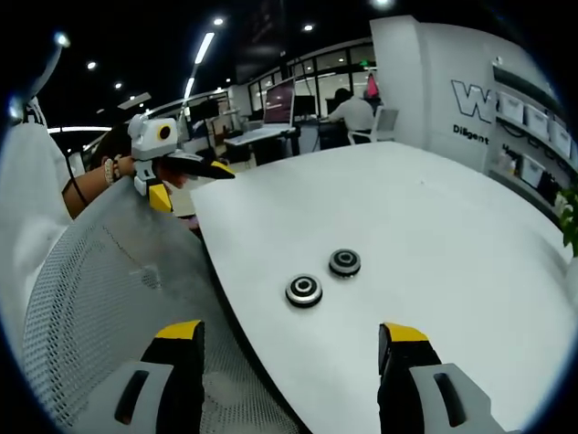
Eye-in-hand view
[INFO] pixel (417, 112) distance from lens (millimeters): 1692
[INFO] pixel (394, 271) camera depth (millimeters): 236
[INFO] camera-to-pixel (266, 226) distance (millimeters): 364
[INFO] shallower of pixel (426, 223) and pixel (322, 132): pixel (426, 223)
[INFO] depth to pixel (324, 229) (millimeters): 335
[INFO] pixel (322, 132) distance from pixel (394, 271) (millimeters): 2166
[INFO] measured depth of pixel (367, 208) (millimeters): 382
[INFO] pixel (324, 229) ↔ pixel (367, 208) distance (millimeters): 119
